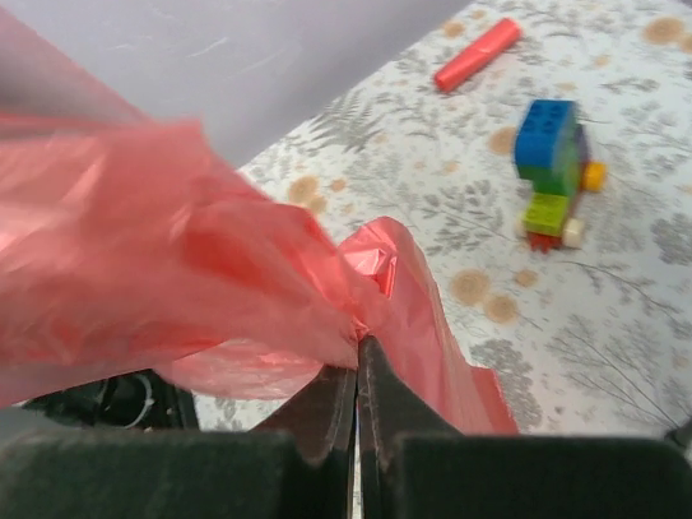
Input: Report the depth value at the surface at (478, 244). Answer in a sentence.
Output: The camera is 51 cm from the surface at (478, 244).
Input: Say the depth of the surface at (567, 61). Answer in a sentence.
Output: The camera is 58 cm from the surface at (567, 61).
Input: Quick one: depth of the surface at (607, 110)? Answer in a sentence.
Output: That's 52 cm.
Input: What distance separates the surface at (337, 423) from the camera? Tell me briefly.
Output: Approximately 8 cm.
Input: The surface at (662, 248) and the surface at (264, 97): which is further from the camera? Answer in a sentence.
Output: The surface at (264, 97) is deeper.
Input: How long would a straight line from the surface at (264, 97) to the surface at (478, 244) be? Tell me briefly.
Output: Around 41 cm, point to point.
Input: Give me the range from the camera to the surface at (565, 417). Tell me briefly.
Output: Estimated at 40 cm.
